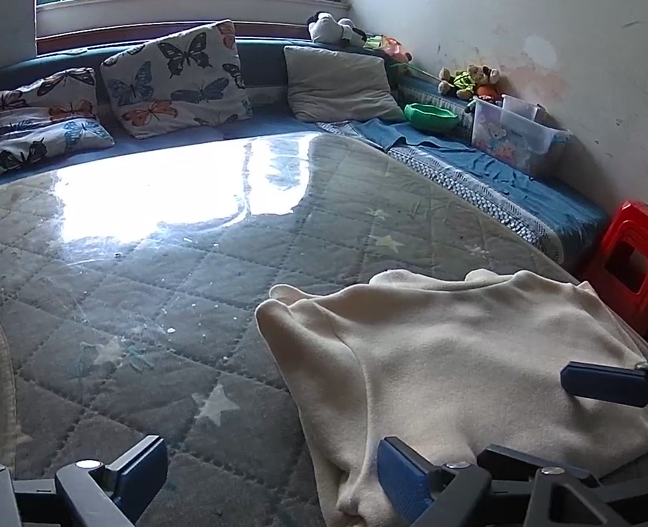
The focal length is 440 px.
Question: How far away does the cream sweater located at 459,372 sit from the point where this was shot? I need it in mm. No need to be exact.
Answer: In camera coordinates, the cream sweater located at 459,372 has a depth of 211 millimetres.

Question: distance camera the red stool located at 634,261
I need it in mm. No need to be exact.
Answer: In this image, the depth of the red stool located at 634,261 is roughly 1431 millimetres.

Question: Could you estimate how far point 451,56 is from the camera? I need it in mm. No need to be exact.
Answer: The distance between the lens and point 451,56 is 2227 millimetres.

Question: Give me the direct distance from point 383,37 to the red stool located at 634,261. I need it in mm. No need to be exact.
Answer: Between point 383,37 and the red stool located at 634,261, the distance is 1871 millimetres.

Question: So which is further, the quilted green table cover located at 154,302 or point 18,428?
Answer: In terms of distance to the camera, between the quilted green table cover located at 154,302 and point 18,428 the larger belongs to the quilted green table cover located at 154,302.

